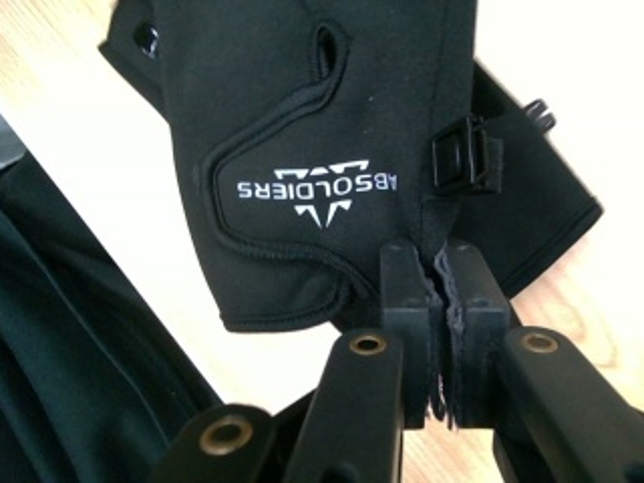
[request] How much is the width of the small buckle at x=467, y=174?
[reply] The small buckle at x=467, y=174: about 0.5 inches.
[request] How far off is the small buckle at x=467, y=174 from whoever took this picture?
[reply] Around 3.4 inches.
